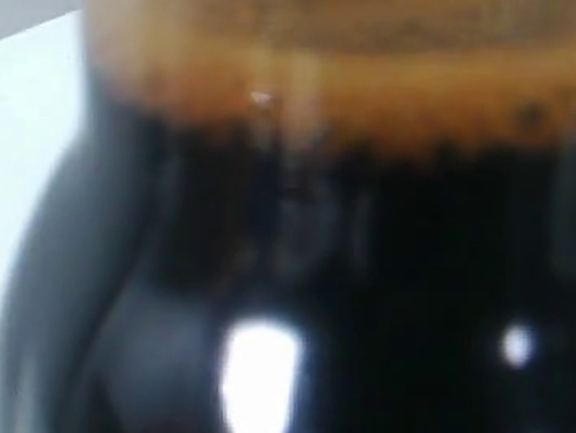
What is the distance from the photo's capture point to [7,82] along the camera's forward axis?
0.556 metres

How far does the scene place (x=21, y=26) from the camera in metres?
0.616

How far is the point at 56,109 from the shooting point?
523 mm

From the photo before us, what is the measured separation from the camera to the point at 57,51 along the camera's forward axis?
59.2cm
